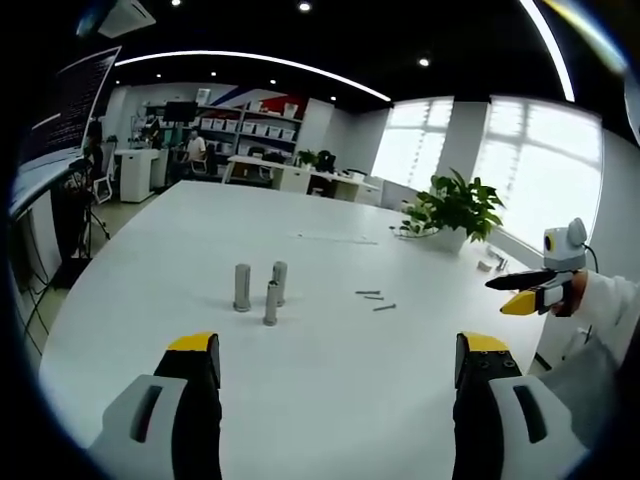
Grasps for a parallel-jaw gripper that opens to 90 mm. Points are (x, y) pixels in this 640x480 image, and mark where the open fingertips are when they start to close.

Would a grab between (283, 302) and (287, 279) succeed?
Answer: No

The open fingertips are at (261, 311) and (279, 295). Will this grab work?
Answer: Yes

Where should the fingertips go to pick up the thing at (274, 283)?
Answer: [[259, 316], [281, 292]]

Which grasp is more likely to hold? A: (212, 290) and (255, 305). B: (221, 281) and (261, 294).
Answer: B

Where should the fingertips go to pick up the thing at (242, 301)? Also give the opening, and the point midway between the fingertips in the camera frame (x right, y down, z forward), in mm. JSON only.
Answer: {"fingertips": [[225, 281], [260, 290]], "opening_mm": 50, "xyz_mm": [-120, 56, 255]}

